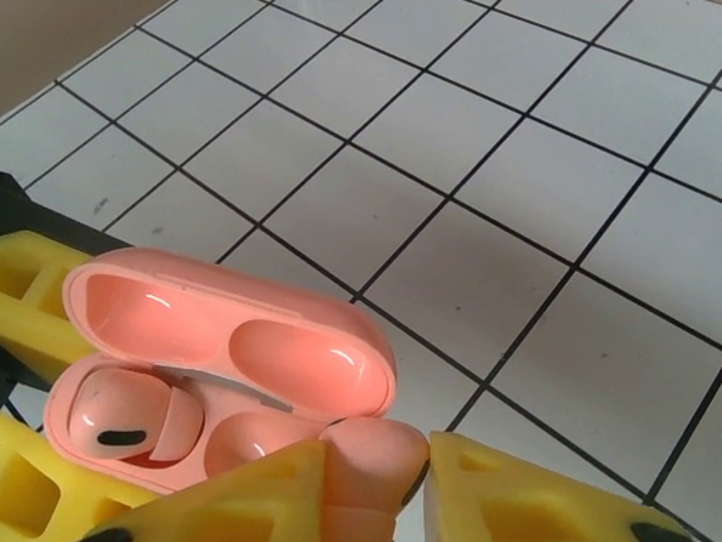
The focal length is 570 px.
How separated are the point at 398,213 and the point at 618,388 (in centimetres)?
18.2

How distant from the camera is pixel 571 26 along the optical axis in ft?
1.59

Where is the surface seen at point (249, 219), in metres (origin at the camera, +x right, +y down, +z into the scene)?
(-0.083, -0.039, 0.423)

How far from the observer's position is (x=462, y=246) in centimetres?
38.3

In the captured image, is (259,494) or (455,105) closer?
(259,494)

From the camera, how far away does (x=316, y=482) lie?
7.8 cm

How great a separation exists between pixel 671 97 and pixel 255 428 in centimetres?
44.2

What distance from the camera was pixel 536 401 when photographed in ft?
1.05

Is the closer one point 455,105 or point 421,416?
point 421,416

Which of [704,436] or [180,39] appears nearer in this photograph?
[704,436]

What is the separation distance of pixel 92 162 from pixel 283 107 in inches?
6.74

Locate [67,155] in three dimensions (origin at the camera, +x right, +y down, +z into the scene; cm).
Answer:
(-25.8, -10.2, 49.3)

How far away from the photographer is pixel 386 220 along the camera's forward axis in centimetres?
40.3

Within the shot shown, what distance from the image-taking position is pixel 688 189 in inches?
14.96

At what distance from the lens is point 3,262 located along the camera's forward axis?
115 mm

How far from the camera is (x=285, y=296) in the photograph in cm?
9.3

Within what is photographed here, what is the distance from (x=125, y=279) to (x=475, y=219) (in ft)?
1.05

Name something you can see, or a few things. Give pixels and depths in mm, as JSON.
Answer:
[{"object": "charging case", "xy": [249, 341], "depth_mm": 97}]
